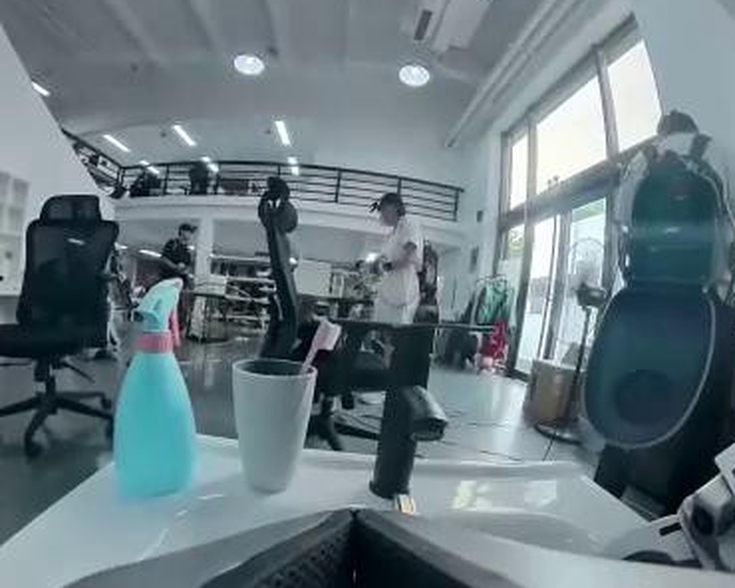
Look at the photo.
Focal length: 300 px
Question: how far away is point (545, 120) from the camera in this shot
Tell me briefly.
Answer: 14.6 ft from the camera.

Question: how far away is point (153, 173) from the camera in this shot
Tell me briefly.
Answer: 20.1 ft from the camera.

Question: how far away is point (499, 165) from the camera in this shot
Tell me briefly.
Answer: 18.3 ft from the camera.

Question: how far away is point (251, 265) from the camera in this shot
Tell me briefly.
Answer: 21.8 ft from the camera.

Question: how far away is point (479, 296) from the camera in this shot
Tell me briefly.
Answer: 15.4 ft from the camera.

Question: how far away is point (432, 114) from the camera in this shot
Tell me briefly.
Answer: 20.3 ft from the camera.

Question: quick q: point (364, 147) under 10 ft from the cam? Answer yes or no.
Answer: no

